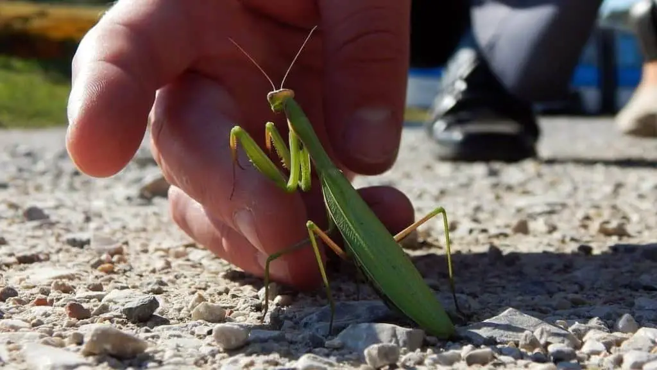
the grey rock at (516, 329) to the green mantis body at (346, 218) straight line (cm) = 4.6
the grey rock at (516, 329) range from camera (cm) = 26.7
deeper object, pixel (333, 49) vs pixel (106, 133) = pixel (333, 49)
